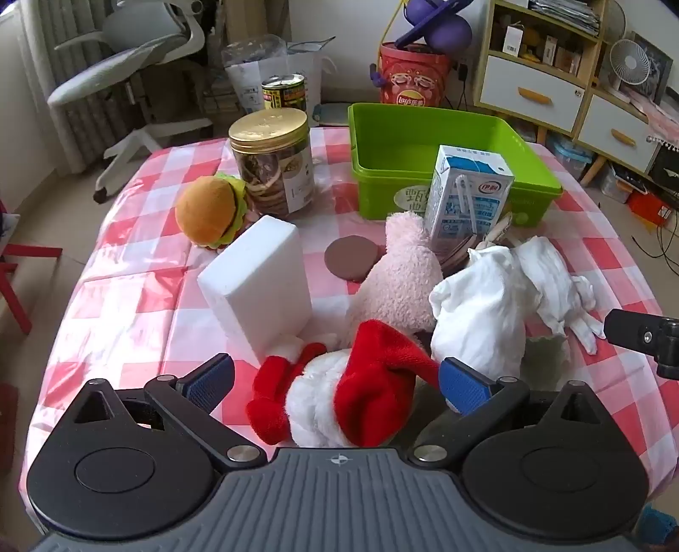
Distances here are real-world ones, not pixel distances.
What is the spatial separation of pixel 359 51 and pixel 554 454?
1.442 meters

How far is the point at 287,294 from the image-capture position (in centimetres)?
21.8

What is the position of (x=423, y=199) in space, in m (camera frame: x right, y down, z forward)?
(0.089, -0.091, 0.317)

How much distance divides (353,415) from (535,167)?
38.4cm

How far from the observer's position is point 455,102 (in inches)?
42.22

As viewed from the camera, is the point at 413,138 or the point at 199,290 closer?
the point at 199,290

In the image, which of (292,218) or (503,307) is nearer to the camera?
(503,307)

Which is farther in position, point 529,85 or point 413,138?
point 529,85

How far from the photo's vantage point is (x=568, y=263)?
0.306 meters

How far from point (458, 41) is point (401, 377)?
3.590ft

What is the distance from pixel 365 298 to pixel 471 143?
0.378 meters

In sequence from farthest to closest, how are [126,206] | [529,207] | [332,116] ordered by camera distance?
[332,116] → [126,206] → [529,207]

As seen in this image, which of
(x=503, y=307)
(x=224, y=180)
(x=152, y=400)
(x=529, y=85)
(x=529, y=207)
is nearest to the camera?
(x=152, y=400)

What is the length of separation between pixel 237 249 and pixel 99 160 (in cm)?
156.7

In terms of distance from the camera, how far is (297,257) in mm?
211

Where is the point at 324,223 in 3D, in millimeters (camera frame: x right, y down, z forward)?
(-15, -69, 345)

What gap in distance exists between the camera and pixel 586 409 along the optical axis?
0.228 feet

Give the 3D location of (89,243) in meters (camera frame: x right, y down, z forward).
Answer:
(-0.832, -0.143, 0.813)

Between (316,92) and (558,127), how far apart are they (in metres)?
0.912

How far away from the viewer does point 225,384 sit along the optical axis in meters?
0.121

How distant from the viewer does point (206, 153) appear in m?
0.458

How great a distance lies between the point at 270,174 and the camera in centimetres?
29.9

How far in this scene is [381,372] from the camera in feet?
0.512
